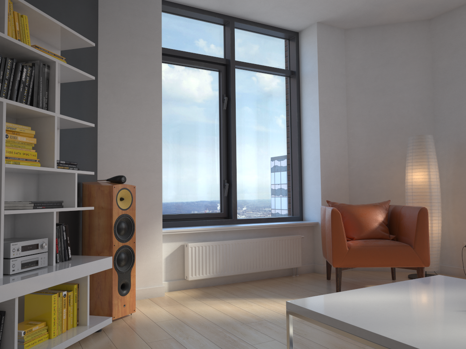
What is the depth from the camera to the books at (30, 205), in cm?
253.2
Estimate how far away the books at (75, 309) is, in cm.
264.6
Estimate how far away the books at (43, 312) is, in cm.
244.6
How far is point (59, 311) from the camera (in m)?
2.50
